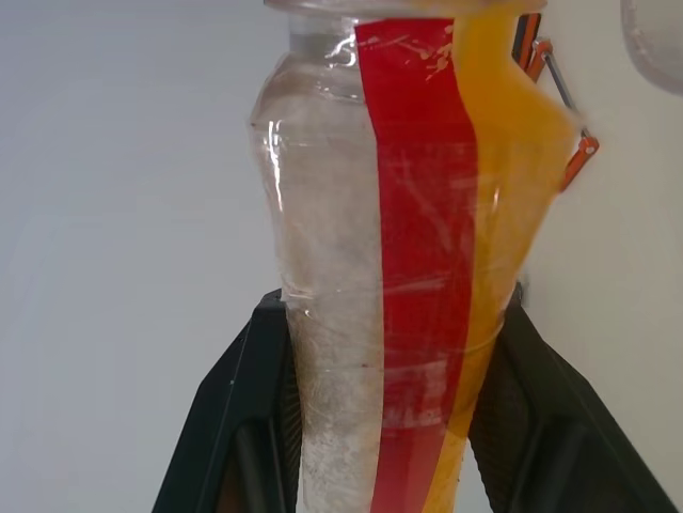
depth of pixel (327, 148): 6.1 centimetres
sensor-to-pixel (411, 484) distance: 8.0 centimetres
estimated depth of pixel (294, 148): 6.1 centimetres
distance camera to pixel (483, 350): 6.7 centimetres
